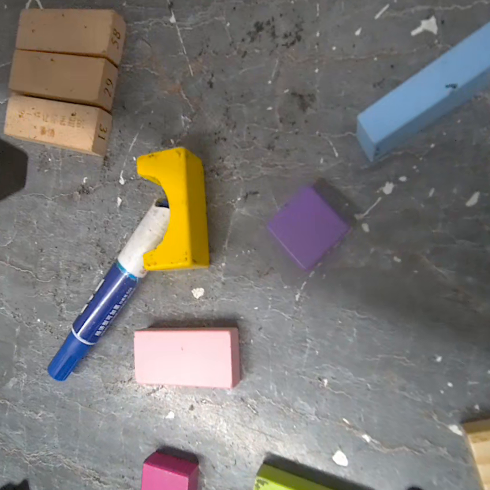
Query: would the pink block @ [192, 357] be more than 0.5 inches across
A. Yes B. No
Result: A. Yes
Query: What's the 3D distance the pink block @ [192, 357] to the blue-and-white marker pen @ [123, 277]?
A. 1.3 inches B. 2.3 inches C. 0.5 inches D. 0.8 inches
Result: B. 2.3 inches
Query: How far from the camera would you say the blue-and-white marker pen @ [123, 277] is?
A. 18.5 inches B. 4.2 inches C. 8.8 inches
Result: C. 8.8 inches
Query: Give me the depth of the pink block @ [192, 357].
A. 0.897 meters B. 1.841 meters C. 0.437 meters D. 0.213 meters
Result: D. 0.213 meters
